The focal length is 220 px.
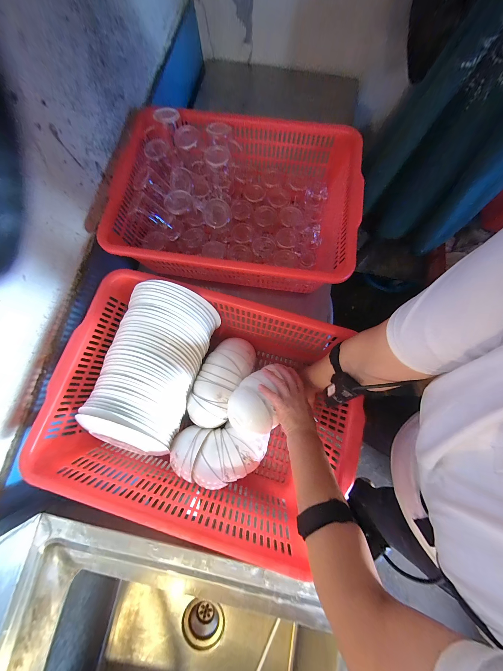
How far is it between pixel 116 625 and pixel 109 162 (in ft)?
4.056

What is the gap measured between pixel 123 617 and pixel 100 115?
1288 millimetres

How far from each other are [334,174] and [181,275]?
0.514 m

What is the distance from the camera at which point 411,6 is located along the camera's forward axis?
24.65 inches

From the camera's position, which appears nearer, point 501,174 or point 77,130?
point 77,130

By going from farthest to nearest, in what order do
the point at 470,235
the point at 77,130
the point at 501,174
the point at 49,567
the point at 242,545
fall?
the point at 470,235 > the point at 501,174 > the point at 77,130 > the point at 49,567 > the point at 242,545

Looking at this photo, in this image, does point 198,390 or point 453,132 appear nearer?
point 198,390

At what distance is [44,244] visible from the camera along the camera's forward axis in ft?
1.458

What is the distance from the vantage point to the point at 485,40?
442 mm

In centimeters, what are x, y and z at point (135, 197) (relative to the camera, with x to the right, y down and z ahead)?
(-29.2, -34.6, 54.6)

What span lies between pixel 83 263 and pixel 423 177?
3.293 ft

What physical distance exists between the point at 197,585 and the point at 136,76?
122.7cm

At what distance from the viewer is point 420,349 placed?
231 mm

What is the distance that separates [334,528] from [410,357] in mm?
236

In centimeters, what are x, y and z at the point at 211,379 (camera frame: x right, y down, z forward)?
(-9.0, 10.0, 49.0)

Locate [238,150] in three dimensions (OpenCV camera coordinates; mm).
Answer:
(-36, -509, 597)

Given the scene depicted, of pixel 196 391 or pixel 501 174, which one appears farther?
pixel 501 174

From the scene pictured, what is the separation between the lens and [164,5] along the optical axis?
2.207ft

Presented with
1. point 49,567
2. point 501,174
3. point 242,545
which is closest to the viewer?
point 242,545

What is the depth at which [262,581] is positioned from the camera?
399mm

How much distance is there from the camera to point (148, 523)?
1.214ft

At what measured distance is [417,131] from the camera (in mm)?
598

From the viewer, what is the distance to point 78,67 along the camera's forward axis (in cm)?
44.4
